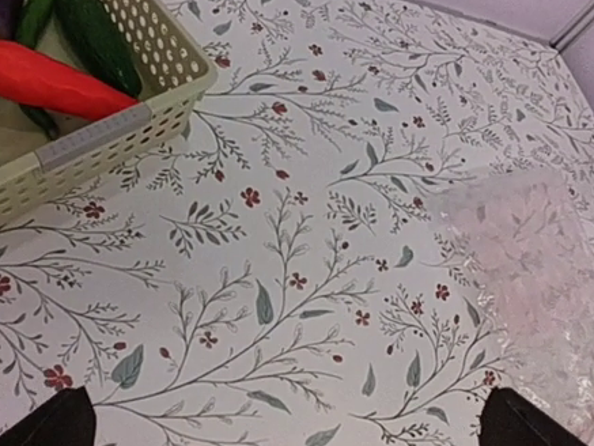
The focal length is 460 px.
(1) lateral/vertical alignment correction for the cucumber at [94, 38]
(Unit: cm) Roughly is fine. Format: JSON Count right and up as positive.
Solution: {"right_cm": -16, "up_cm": 5}
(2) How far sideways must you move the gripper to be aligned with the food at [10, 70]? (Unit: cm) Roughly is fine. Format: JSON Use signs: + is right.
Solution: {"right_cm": -20}
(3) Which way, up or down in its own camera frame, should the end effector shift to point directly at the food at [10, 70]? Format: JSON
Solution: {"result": "up"}
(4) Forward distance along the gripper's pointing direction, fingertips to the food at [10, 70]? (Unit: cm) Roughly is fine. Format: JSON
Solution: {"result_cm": 23}
